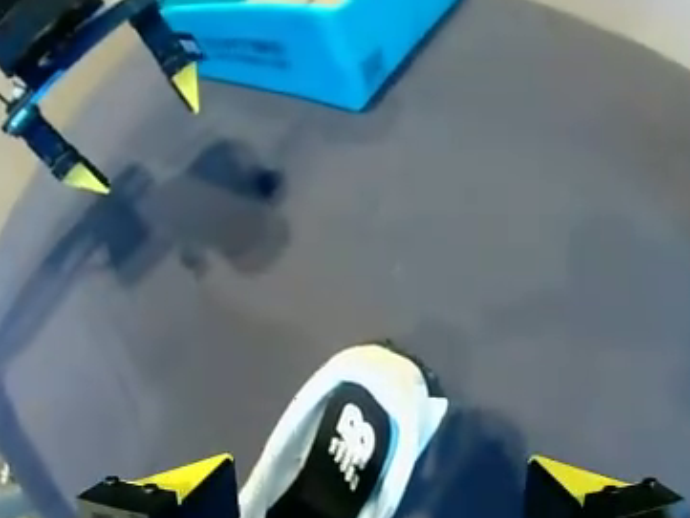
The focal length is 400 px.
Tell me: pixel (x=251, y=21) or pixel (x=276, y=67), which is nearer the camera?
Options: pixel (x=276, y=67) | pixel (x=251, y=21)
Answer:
pixel (x=251, y=21)
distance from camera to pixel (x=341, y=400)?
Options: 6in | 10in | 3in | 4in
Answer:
10in
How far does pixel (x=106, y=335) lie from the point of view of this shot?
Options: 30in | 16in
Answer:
16in
